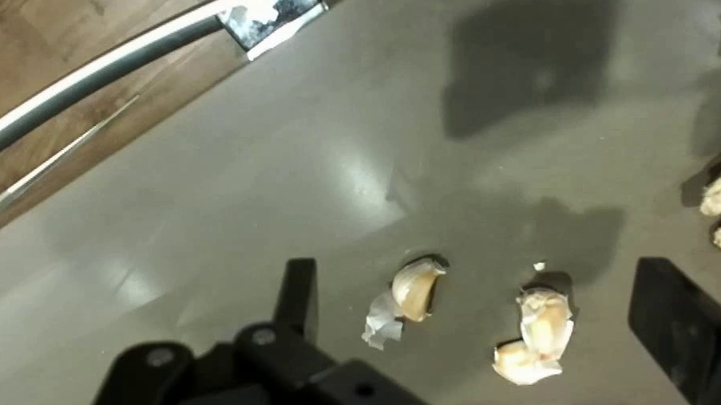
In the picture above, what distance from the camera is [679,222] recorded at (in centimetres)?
23.7

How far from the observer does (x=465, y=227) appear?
253mm

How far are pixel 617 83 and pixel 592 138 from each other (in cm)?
2.2

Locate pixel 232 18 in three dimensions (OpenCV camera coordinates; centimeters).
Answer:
(-6.8, -9.8, 31.9)

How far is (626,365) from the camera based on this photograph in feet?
0.911

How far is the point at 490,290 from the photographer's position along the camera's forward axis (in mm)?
267

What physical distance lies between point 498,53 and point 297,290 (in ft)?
0.416

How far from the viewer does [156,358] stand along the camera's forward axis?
0.105 meters

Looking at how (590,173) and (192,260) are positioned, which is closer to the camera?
(590,173)

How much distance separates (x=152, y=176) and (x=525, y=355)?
7.40 inches

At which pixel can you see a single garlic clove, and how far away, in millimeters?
[416,287], 258 millimeters

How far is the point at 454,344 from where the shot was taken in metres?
0.286

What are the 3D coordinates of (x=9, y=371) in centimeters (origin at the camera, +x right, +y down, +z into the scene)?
(-20.4, 9.9, 33.9)

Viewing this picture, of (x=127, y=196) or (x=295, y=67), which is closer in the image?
(x=295, y=67)

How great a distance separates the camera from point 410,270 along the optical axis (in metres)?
0.260

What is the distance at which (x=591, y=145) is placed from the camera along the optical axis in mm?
227

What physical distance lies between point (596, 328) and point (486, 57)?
140 millimetres

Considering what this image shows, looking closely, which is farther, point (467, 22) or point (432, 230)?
point (432, 230)
